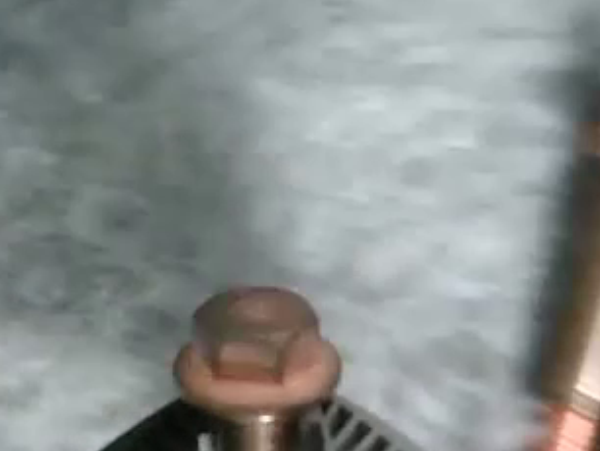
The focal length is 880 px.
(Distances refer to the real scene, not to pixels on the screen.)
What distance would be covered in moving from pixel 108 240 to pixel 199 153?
0.019 metres

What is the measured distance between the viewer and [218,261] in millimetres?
135

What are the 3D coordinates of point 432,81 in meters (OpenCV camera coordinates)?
(0.020, -0.021, 0.133)

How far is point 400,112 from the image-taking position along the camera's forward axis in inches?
5.27

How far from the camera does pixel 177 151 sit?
0.132 metres

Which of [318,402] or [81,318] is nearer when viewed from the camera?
[318,402]

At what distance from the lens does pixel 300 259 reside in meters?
0.136

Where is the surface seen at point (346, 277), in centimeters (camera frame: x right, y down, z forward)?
(0.7, 0.8, 13.7)

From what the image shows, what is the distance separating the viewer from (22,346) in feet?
0.443

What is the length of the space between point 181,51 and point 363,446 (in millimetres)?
63

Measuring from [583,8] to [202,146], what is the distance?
6.0 cm

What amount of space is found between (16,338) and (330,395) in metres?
0.053

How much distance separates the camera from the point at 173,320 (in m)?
0.136

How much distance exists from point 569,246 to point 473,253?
0.015m

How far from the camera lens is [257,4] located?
0.130m

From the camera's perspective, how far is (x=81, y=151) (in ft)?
0.430

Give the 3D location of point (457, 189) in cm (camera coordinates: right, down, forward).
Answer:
(2.4, -0.6, 13.7)

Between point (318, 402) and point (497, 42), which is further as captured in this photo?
point (497, 42)

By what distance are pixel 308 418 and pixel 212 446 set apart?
0.014 metres

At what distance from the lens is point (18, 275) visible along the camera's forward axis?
0.133 metres
